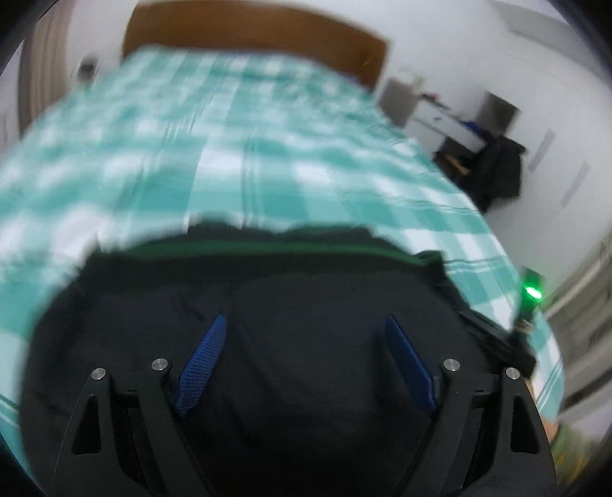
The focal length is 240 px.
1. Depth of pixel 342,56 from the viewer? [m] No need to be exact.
1.16m
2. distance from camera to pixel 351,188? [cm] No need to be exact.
43cm
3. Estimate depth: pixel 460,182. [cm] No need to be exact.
156cm
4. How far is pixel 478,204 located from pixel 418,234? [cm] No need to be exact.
184cm
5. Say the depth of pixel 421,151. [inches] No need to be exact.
32in
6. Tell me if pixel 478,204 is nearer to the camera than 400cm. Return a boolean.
true
